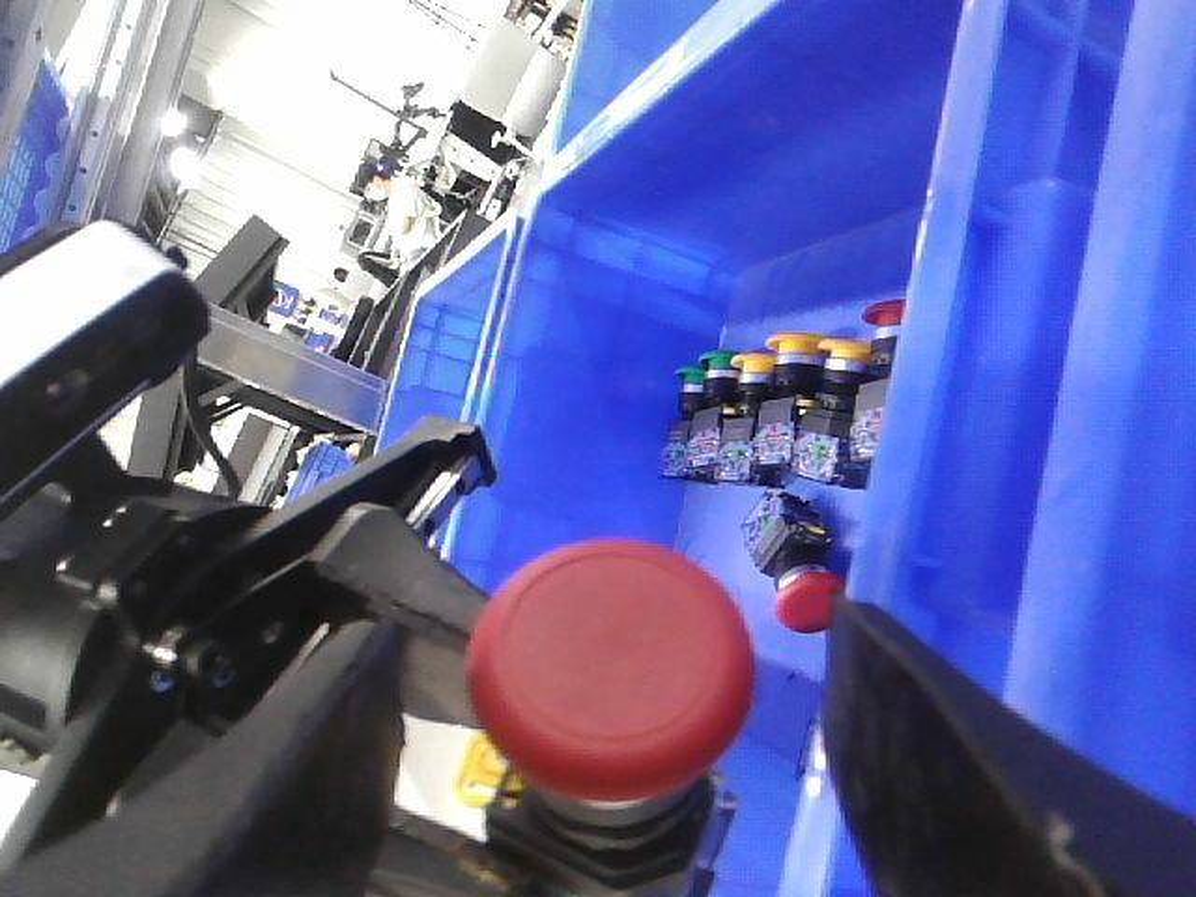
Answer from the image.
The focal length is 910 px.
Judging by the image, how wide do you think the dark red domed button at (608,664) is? 3.7 cm, roughly.
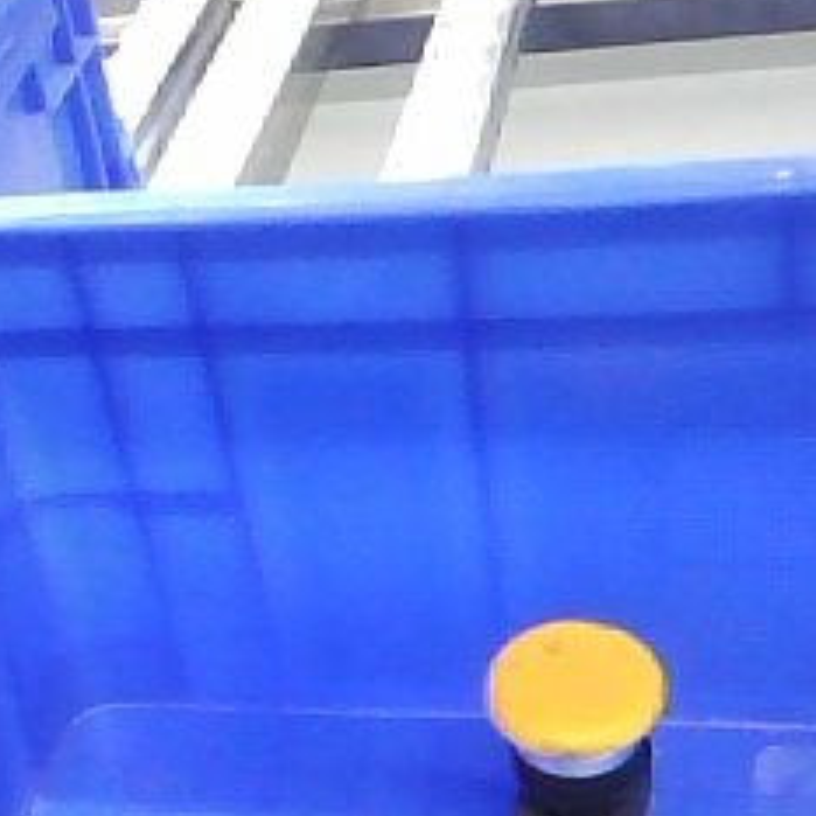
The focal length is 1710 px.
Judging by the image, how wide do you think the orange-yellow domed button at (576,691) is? 3.7 cm, roughly.
